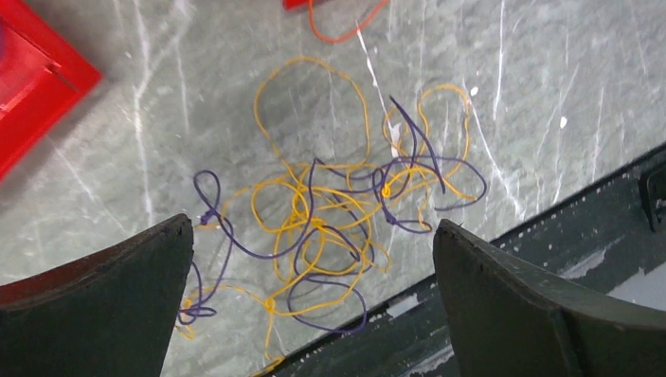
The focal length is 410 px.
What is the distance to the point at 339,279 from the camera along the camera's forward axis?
0.328m

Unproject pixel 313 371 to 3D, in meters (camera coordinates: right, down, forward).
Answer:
(-0.016, 0.148, 0.332)

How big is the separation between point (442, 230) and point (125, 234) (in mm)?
218

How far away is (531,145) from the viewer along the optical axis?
1.226 ft

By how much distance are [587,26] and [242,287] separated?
384 mm

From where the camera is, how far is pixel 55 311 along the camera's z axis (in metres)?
0.075

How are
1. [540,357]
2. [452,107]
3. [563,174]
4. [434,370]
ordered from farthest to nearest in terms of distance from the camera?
1. [563,174]
2. [434,370]
3. [452,107]
4. [540,357]

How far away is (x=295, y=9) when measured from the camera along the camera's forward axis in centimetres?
28.2

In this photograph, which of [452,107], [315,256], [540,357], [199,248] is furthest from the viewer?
[452,107]

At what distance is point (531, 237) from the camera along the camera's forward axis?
39.0 centimetres

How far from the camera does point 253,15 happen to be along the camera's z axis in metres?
0.274

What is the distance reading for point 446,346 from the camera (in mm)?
370

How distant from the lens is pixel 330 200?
313mm

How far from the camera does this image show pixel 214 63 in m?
0.270

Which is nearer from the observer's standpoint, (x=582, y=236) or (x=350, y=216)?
(x=350, y=216)

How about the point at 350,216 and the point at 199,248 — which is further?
the point at 350,216

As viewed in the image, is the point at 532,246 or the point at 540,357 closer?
the point at 540,357

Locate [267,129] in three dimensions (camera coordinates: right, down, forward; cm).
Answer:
(-4.6, -4.2, 28.9)

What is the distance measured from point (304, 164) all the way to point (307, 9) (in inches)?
4.32

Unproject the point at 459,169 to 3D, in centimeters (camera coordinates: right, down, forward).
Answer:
(10.8, -1.7, 35.0)

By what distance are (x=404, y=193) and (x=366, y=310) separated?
0.101 metres

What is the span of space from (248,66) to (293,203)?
102 mm

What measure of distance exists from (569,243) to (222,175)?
1.127ft
